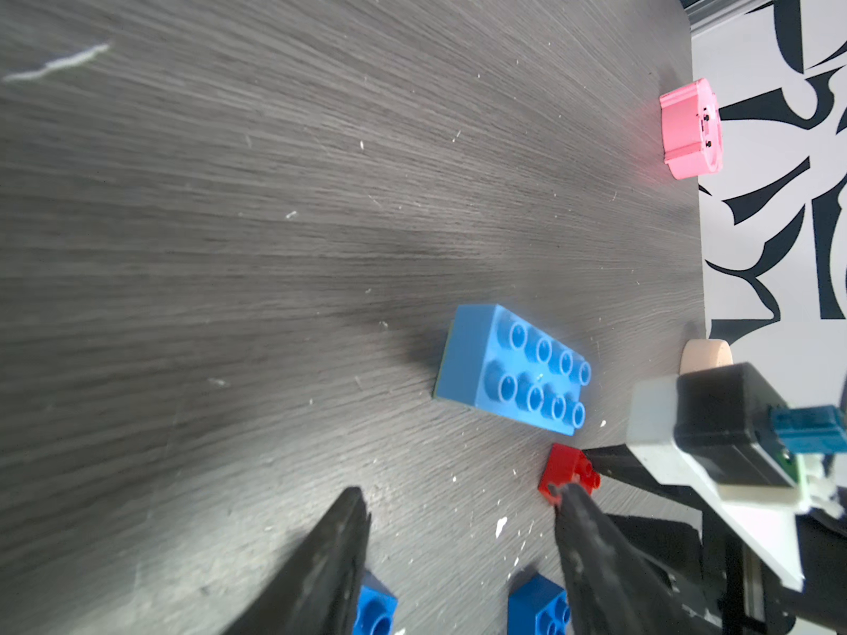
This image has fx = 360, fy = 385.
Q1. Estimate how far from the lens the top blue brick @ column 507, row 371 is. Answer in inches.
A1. Around 4.6 inches.

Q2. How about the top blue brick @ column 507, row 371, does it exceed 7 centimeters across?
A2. No.

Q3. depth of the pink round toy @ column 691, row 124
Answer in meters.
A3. It's about 0.420 meters away.

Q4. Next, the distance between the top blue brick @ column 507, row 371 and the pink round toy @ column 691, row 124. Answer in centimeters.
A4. Somewhere around 45.7 centimeters.

